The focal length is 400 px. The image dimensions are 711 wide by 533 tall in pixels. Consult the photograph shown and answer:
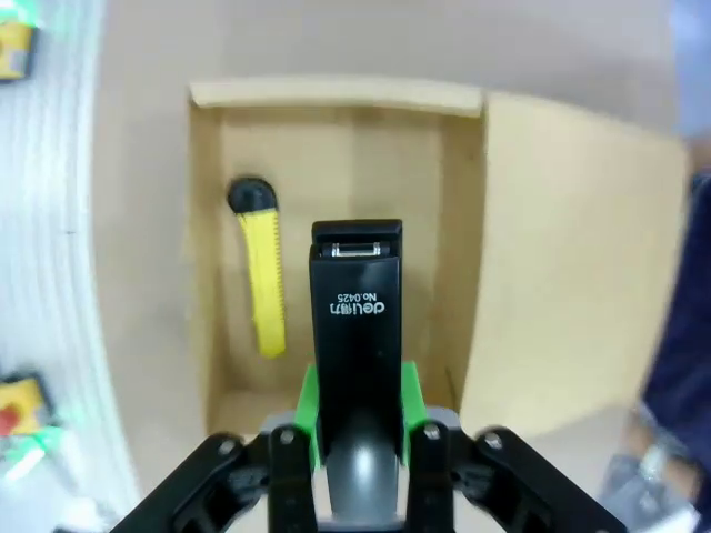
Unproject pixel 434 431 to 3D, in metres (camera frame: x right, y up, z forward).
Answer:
(0.022, -0.043, 0.103)

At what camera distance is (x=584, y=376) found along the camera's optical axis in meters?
0.286

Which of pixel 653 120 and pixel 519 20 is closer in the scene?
pixel 519 20

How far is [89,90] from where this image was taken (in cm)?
37.6

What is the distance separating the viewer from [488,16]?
288 mm

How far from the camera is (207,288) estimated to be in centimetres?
27.2

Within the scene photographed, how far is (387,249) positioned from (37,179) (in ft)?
1.679

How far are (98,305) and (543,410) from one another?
38.7 cm

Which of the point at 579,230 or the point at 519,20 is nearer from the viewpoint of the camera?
the point at 579,230

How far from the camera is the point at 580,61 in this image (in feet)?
0.994

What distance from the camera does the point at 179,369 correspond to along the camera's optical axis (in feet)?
1.076

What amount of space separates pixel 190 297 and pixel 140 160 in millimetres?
138

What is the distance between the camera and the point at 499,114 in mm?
225

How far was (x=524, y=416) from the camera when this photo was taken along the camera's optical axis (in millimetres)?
280

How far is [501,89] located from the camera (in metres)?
0.304

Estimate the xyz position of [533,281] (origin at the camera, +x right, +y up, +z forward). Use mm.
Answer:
(120, -4, 253)

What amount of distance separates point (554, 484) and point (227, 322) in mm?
288

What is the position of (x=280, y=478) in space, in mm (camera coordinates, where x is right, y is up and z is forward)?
(-18, -49, 88)

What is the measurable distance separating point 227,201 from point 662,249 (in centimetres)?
36.2

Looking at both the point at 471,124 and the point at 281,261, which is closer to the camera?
the point at 471,124

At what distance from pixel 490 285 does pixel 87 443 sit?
591mm

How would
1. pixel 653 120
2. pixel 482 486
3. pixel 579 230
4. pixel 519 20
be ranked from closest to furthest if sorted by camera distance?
pixel 482 486 → pixel 579 230 → pixel 519 20 → pixel 653 120

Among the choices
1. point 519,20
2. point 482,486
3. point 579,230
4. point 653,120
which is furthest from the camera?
point 653,120
